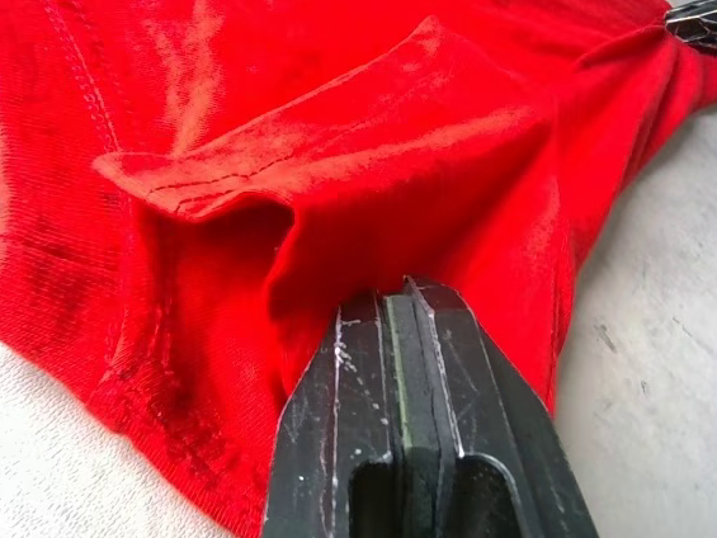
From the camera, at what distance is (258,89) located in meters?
0.125

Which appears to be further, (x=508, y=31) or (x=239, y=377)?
(x=508, y=31)

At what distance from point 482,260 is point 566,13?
18.9 centimetres

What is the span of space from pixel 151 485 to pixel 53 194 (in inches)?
2.24

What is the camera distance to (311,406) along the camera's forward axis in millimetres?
61

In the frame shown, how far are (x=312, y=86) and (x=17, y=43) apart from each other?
2.76 inches

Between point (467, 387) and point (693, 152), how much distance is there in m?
0.307

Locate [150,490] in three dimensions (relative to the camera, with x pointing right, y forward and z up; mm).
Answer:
(-36, 85, -39)

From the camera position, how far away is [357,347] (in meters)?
0.068

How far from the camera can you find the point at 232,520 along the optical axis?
7.6 cm

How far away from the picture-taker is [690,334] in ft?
0.663

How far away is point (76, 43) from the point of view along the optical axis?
0.393 feet

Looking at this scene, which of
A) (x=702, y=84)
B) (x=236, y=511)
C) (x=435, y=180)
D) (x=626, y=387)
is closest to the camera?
(x=236, y=511)

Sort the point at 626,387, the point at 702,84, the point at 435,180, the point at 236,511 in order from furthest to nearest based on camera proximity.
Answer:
the point at 702,84, the point at 626,387, the point at 435,180, the point at 236,511

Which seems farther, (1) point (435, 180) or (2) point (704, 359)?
(2) point (704, 359)

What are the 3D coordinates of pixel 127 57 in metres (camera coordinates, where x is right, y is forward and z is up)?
(-0.057, 0.122, 0.053)

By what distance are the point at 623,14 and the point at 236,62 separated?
9.02 inches

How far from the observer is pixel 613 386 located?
0.159 meters

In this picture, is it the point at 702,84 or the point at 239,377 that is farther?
the point at 702,84

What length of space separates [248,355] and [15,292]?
0.129 feet

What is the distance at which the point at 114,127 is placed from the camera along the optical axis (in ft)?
0.358

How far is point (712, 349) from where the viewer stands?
0.205 m

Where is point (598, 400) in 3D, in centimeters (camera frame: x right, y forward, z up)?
(7.3, 15.2, -4.0)
